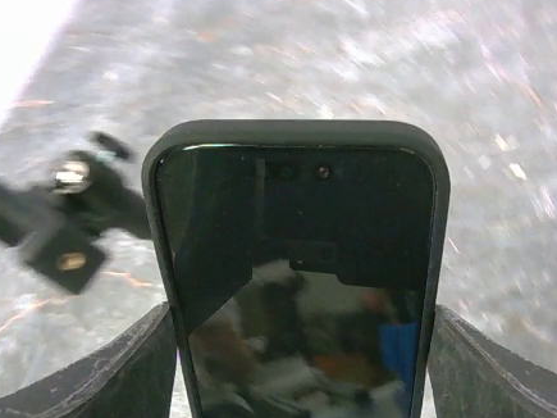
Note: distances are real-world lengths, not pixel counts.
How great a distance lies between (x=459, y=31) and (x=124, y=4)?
0.43 meters

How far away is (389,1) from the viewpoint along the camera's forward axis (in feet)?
1.47

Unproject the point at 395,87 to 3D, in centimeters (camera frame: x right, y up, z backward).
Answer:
(9.4, 9.7, -40.4)

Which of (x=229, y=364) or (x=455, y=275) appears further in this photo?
(x=455, y=275)

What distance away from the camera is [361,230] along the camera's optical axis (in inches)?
4.71

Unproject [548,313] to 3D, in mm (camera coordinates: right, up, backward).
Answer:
(159, -61, -280)

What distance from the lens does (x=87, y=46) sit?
2.101ft

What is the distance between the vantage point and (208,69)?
51.8 centimetres

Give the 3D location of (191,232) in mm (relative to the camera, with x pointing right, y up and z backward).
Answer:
(-22, -6, -128)

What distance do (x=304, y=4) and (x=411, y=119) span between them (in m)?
0.19

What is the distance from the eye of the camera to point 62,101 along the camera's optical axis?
0.61 meters

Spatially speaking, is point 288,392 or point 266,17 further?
point 266,17

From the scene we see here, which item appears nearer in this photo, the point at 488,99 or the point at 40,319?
the point at 488,99

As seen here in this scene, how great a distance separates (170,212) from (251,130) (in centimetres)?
3.0

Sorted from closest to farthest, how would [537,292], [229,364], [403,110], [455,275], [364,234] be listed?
1. [364,234]
2. [229,364]
3. [537,292]
4. [455,275]
5. [403,110]

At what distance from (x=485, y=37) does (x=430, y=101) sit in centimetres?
6.7

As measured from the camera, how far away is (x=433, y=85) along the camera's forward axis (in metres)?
0.39

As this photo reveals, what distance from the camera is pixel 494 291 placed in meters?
0.30

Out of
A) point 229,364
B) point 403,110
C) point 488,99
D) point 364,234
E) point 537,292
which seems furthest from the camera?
point 403,110

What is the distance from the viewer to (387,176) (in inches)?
4.44

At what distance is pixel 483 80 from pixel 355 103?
3.95 inches

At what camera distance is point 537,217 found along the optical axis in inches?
12.14

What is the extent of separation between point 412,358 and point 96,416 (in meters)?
0.09
